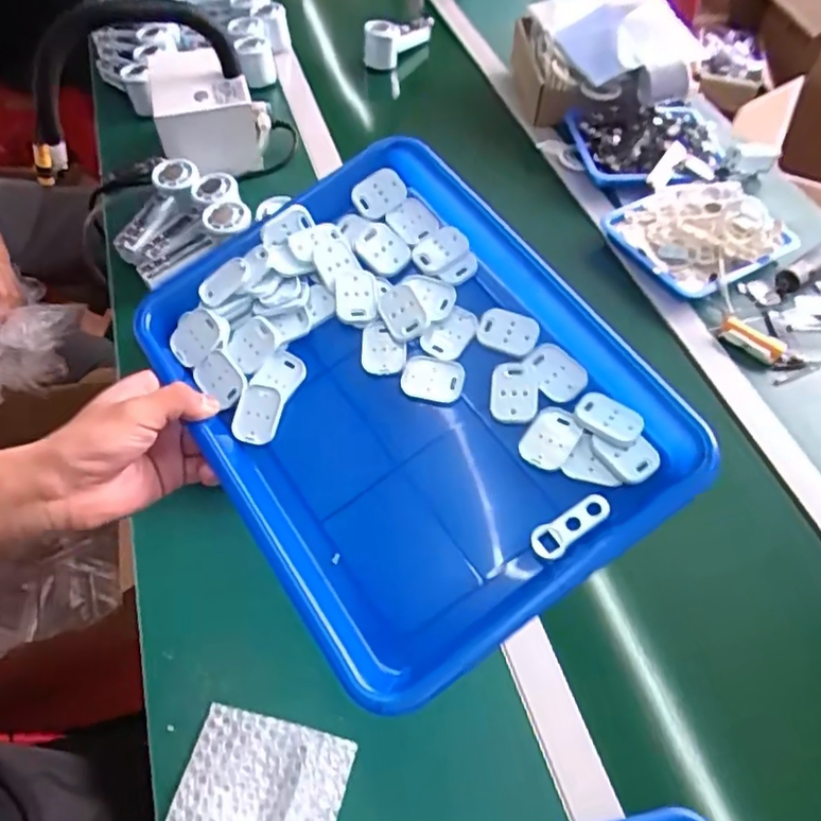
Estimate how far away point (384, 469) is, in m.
0.402
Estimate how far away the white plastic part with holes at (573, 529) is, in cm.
38.0
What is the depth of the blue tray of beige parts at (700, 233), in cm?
86.2
